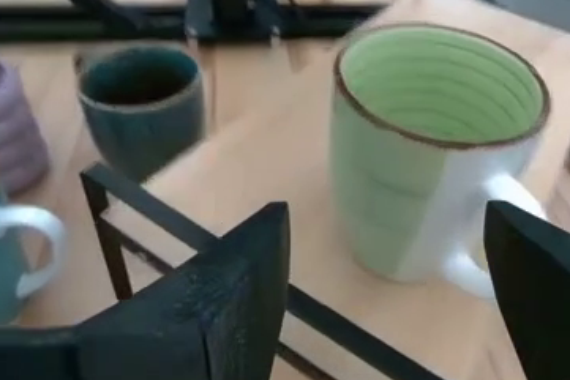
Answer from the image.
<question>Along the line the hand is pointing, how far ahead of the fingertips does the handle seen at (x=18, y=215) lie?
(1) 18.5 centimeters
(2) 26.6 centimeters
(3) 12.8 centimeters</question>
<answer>(1) 18.5 centimeters</answer>
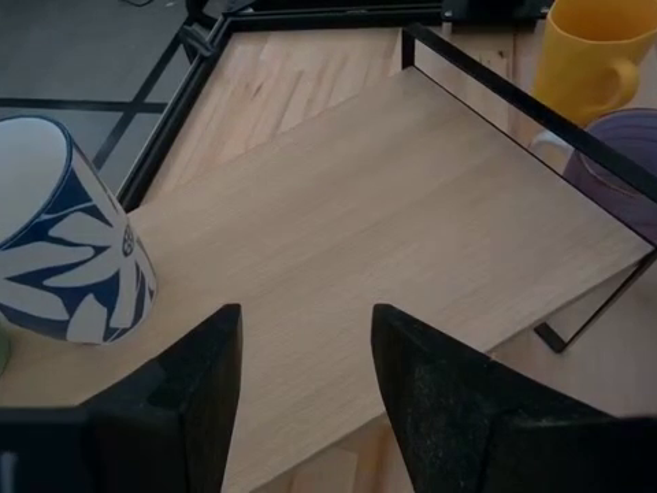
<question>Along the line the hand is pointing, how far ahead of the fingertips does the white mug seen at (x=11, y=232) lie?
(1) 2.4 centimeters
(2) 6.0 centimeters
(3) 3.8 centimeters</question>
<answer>(2) 6.0 centimeters</answer>
